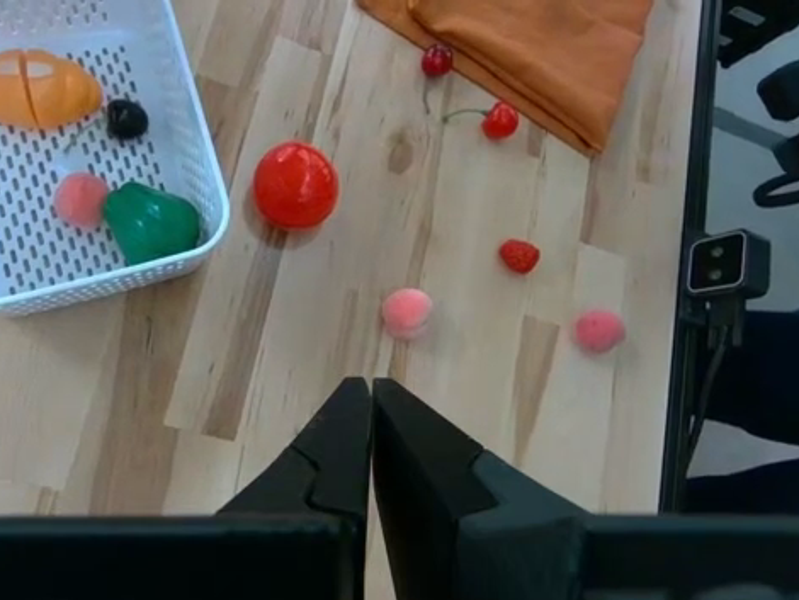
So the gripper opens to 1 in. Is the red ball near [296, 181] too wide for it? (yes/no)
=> Yes
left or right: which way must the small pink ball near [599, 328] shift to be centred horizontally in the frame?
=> Left
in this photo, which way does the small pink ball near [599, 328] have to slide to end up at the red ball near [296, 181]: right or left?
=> Left
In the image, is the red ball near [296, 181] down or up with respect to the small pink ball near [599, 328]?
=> Up
